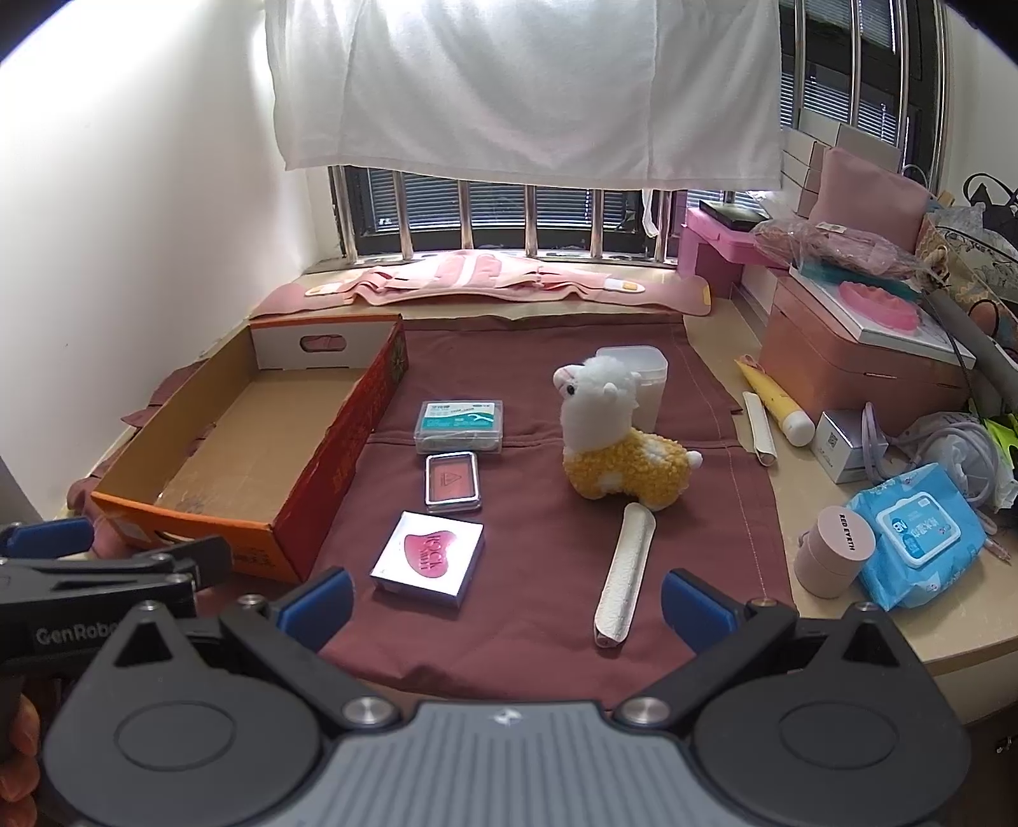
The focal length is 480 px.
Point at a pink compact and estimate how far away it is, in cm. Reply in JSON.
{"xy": [450, 481], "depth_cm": 41.0}
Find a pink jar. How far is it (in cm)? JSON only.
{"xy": [834, 549], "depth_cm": 28.4}
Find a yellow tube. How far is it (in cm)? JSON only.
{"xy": [773, 401], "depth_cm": 47.3}
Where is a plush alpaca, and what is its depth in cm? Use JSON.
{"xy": [611, 438], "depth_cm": 35.9}
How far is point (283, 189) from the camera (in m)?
0.826
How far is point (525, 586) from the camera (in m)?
0.337
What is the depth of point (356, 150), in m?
0.711
